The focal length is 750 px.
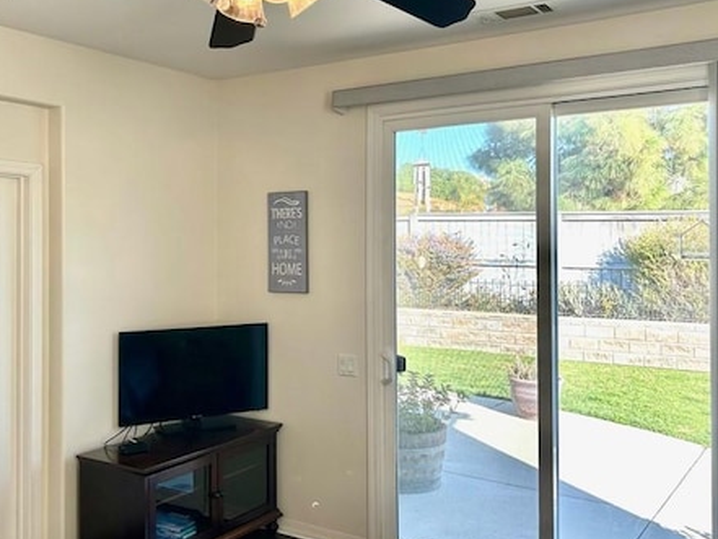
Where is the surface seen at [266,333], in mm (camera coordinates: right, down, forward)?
(-527, 358, 4219)

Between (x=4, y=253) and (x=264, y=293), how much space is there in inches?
56.1

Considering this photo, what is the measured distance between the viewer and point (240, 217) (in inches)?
171

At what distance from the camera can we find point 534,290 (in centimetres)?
353

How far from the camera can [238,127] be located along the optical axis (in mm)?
4327

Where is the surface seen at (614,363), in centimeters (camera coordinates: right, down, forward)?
(111, 41, 338)

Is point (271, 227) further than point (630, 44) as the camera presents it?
Yes

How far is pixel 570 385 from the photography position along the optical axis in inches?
137

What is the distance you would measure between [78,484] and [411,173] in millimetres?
2253

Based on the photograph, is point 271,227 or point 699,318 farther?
point 271,227

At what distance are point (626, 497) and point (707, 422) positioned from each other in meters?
0.49

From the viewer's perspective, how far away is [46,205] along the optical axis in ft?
11.6

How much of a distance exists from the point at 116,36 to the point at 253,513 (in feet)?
8.38

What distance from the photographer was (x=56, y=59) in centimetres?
344

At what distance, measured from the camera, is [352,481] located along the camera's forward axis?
4.02 m

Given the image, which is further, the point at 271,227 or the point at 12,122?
the point at 271,227

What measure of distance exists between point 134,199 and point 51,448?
51.8 inches

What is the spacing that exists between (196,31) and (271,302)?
1.57 m

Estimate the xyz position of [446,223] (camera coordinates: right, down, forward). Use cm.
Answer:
(43, -23, 375)

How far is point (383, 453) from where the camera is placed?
3931mm

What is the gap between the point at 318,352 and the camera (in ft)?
13.4
